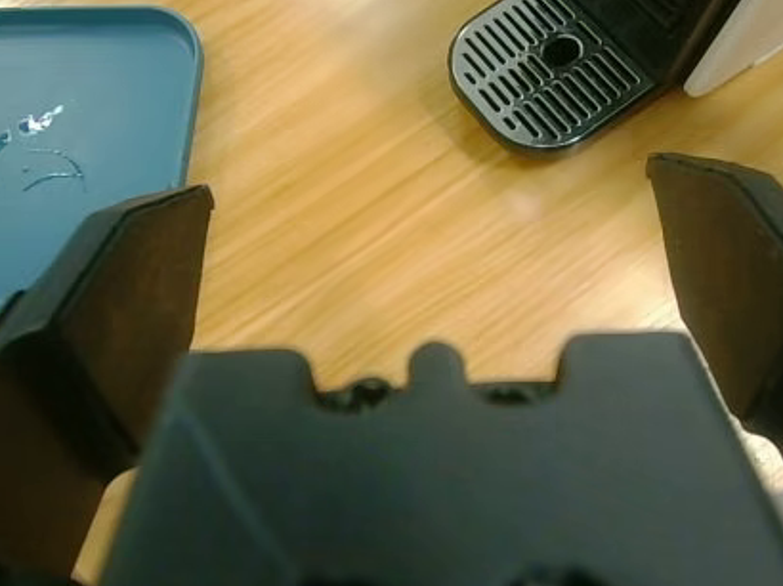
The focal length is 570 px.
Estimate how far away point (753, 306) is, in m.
0.085
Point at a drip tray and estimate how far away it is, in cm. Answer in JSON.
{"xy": [539, 75], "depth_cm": 27.0}
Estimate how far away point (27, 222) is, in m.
0.280
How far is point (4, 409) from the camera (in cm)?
6.8
